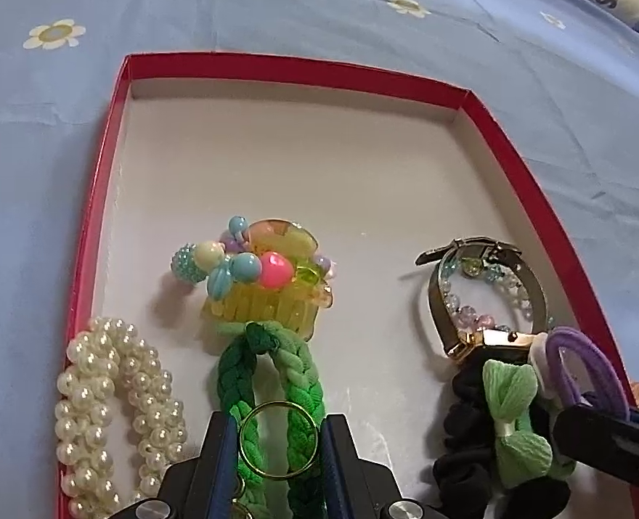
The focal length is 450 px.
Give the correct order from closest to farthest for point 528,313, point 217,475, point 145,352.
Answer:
point 217,475
point 145,352
point 528,313

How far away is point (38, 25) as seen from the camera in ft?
0.85

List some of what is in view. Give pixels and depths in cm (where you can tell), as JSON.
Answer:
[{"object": "pearl bracelet", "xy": [103, 411]}, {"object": "red-rimmed tray", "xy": [523, 169], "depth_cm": 23.2}, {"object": "black scrunchie", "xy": [472, 482], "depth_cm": 12.5}, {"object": "green braided band", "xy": [290, 409]}]

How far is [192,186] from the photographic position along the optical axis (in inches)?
7.76

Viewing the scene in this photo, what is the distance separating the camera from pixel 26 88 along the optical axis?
21.5 centimetres

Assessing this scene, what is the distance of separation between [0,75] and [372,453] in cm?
30.1

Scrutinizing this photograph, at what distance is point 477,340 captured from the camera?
6.37 inches

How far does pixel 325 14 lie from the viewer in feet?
1.11

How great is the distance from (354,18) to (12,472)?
1.265 ft

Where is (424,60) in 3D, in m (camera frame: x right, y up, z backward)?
(0.086, 0.161, -0.330)

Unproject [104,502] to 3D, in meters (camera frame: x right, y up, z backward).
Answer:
(-0.053, -0.060, -0.090)

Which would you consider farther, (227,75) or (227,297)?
(227,75)

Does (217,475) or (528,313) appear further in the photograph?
(528,313)

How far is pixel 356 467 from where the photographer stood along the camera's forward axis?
91 millimetres

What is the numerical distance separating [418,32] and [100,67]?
0.27 metres

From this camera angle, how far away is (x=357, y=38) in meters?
0.32

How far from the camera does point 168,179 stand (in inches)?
7.74

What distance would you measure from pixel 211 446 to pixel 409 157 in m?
0.20
